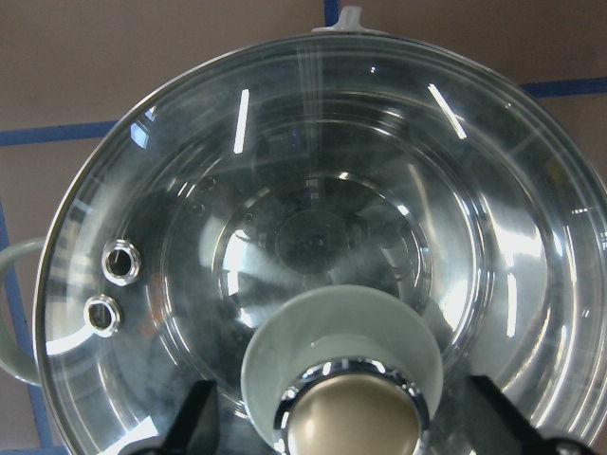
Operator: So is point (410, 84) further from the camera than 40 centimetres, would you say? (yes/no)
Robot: no
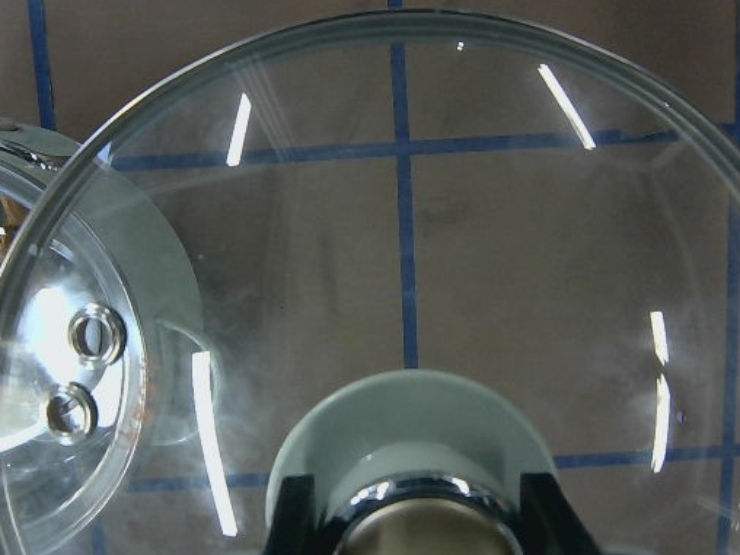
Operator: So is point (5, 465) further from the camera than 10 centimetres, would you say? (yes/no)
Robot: yes
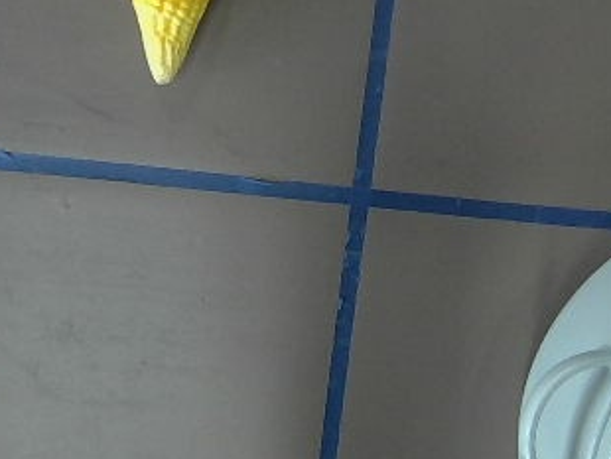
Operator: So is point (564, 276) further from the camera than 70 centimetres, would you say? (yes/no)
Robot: no
